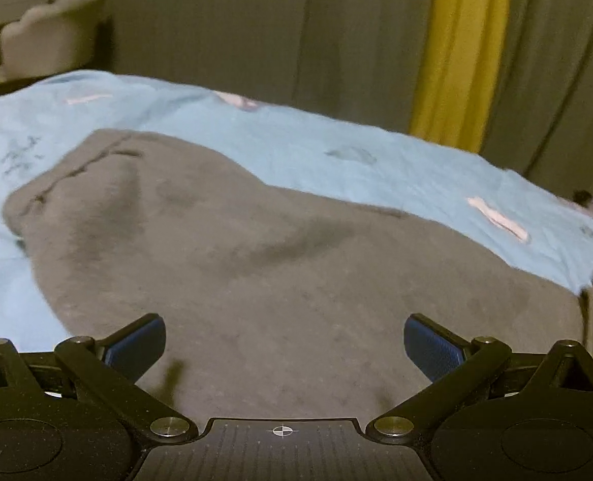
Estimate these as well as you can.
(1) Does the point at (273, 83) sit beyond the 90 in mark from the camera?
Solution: No.
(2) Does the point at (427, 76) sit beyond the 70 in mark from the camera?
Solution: No.
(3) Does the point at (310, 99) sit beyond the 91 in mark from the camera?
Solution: No.
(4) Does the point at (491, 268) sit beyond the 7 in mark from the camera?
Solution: Yes.
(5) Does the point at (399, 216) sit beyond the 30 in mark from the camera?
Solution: No.
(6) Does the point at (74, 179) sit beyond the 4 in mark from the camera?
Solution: Yes.
